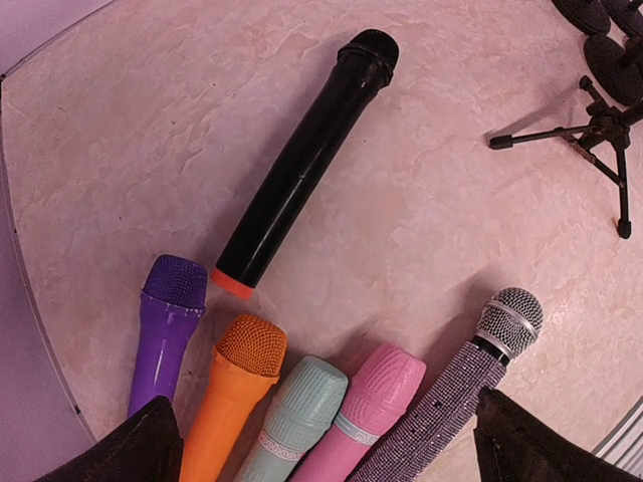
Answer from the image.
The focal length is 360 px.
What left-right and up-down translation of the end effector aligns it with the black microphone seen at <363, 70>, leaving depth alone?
0.031 meters to the right, 0.095 meters up
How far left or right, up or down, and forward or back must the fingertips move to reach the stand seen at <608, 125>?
0.259 meters to the right, 0.078 meters up, 0.196 meters forward
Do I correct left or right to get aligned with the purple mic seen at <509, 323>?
right
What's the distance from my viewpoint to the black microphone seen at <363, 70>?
0.252 meters
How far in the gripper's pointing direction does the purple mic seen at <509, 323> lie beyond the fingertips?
0.113 meters
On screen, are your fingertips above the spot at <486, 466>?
yes
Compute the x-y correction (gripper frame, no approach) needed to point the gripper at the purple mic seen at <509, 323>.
0.132 meters to the right, 0.064 meters down
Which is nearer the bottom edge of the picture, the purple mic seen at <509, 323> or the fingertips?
the fingertips
